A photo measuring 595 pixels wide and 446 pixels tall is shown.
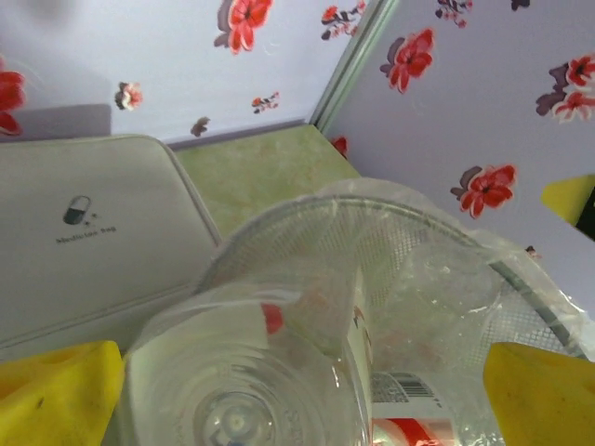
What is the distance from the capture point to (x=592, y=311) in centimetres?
59.8

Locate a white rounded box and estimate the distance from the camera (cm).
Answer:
(85, 233), 35.4 cm

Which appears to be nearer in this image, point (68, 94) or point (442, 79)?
point (68, 94)

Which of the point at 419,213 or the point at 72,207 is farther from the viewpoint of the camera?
the point at 72,207

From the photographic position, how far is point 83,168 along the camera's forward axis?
1.307 ft

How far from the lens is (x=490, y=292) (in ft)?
0.793

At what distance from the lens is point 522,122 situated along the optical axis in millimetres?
583

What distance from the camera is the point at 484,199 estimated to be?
66.1 centimetres

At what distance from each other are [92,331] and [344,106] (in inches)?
26.37

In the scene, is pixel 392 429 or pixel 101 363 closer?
pixel 101 363

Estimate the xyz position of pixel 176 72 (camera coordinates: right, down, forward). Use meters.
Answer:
(-0.172, -0.212, 0.514)

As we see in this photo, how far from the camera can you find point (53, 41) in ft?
1.269

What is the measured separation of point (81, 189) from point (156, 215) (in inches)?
3.16

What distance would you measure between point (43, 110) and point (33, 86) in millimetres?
32

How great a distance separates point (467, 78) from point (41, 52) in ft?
2.010

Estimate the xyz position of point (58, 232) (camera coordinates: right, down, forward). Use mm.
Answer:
(-227, 10, 344)

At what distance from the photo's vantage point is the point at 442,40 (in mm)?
627

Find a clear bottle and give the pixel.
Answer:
[244,395]

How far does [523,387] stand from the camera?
0.259 ft
